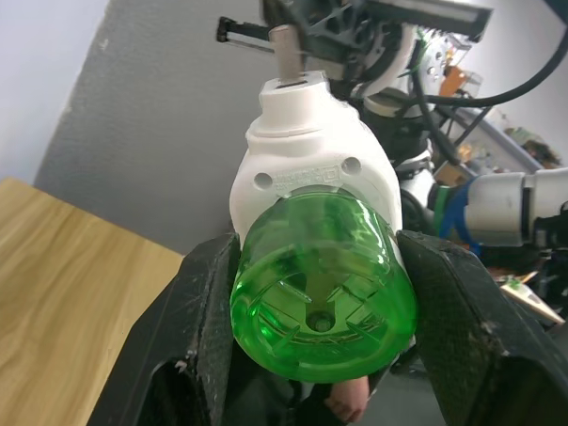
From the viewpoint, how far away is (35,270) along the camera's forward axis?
16.08 inches

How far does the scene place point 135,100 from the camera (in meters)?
0.670

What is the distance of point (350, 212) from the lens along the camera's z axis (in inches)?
3.68

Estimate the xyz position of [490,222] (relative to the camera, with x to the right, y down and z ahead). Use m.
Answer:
(0.164, 0.007, 0.289)

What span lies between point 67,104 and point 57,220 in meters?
0.258

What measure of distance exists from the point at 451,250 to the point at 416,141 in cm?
22.0

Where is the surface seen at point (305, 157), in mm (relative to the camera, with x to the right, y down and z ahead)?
(6, -16, 104)

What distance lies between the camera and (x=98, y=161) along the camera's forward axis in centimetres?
71.4

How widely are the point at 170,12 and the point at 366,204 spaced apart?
2.062 feet

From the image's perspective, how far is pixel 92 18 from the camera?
546mm

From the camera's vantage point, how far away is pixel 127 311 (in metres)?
0.428

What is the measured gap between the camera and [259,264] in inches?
3.26

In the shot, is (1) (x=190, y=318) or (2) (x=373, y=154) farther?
(2) (x=373, y=154)

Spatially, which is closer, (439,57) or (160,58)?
(439,57)

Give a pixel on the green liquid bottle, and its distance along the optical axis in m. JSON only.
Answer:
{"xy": [323, 299], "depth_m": 0.085}

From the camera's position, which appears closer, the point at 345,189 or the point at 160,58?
the point at 345,189

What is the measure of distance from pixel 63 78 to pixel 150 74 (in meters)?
0.141

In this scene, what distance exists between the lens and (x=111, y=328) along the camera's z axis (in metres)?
0.398
